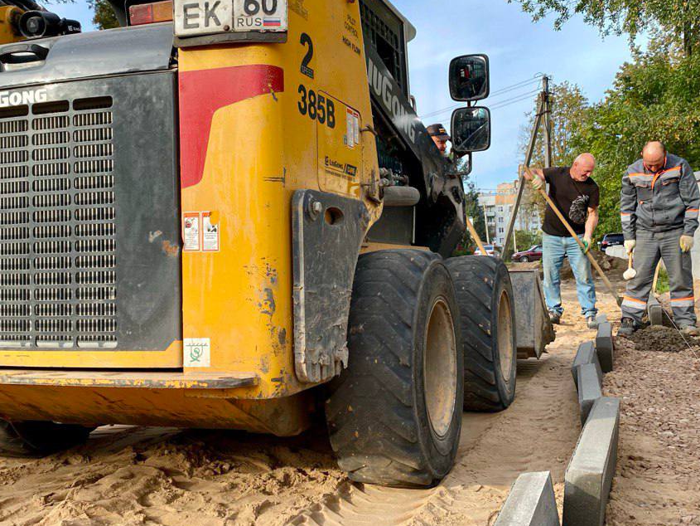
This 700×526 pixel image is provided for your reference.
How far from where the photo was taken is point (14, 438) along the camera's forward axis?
3950mm

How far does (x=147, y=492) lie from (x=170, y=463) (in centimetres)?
42

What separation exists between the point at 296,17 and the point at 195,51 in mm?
455

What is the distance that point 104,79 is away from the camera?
2.85 meters

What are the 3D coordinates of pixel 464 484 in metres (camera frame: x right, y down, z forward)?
(0.56, 1.09, 3.54)

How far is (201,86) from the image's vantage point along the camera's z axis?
8.99ft

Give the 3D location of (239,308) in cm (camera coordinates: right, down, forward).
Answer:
(-42, 17, 271)

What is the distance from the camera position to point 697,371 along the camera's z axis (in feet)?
18.7

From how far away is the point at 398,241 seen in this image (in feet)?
15.6

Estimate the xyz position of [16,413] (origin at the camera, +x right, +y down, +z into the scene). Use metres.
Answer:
(-1.62, 0.73, 3.40)

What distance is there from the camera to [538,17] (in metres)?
24.6

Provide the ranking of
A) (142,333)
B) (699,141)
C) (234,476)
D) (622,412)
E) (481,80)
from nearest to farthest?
(142,333) → (234,476) → (622,412) → (481,80) → (699,141)

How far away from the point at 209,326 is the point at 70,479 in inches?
61.9

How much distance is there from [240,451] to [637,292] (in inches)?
203

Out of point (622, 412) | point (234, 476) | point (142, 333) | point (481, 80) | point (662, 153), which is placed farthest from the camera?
point (662, 153)

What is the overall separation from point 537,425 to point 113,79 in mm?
3421

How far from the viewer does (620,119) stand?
1862 centimetres

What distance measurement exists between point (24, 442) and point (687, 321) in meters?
6.36

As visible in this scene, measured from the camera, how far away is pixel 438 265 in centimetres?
364

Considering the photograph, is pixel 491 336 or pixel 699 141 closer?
pixel 491 336

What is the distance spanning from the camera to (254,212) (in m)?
2.69

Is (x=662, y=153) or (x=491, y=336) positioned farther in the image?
(x=662, y=153)
